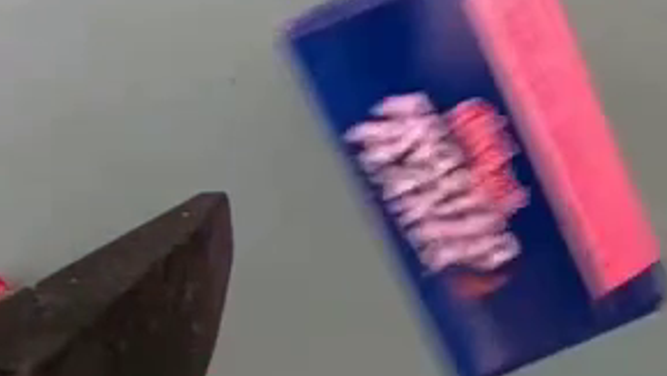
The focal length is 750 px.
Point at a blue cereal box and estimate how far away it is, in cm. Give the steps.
Pixel: (437, 51)
Edges: (377, 211), (597, 104)
Size in the image = sqrt((597 - 377)^2 + (211 - 104)^2) = 245 px
Actual size: about 4.0 cm
Depth = focal length * actual size / size in the image = 750 * 4.0 / 245 = 12.2 cm
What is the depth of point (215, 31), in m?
0.235
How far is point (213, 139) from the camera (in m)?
0.239
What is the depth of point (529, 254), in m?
0.123
